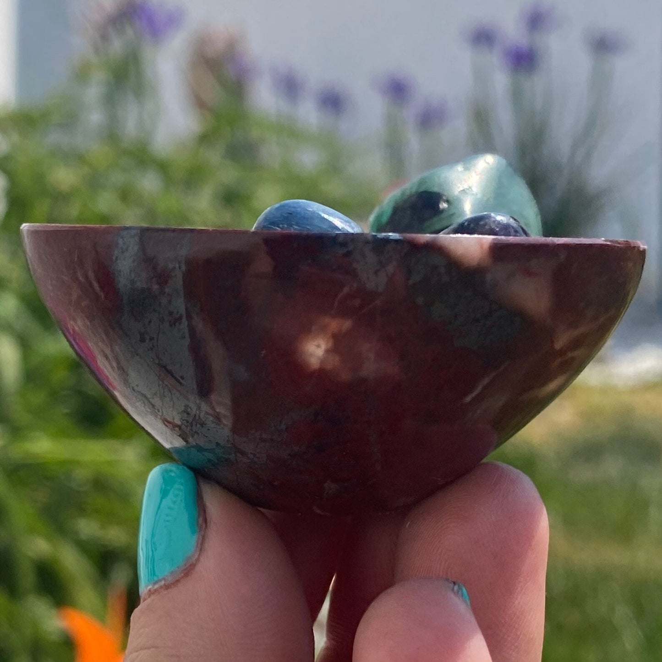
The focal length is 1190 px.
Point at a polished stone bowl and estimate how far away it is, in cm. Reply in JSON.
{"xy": [333, 346], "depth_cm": 13.0}
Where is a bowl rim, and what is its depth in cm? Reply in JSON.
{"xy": [345, 237], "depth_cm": 12.5}
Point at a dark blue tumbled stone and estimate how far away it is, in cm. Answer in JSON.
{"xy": [304, 218], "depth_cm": 14.0}
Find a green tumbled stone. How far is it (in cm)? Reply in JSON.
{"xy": [458, 198], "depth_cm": 15.7}
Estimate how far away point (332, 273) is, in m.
0.13
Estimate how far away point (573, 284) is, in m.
0.13
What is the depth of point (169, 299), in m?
0.13
